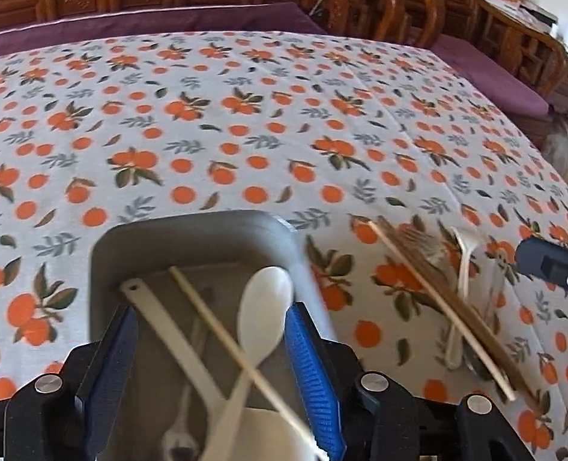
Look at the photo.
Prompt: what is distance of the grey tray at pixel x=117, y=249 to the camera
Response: about 208 mm

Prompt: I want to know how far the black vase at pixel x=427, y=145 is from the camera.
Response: can't see any black vase

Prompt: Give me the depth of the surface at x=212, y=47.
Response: about 526 mm

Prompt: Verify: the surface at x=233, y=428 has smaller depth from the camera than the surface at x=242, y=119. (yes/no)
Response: yes

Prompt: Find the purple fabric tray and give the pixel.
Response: purple fabric tray not visible

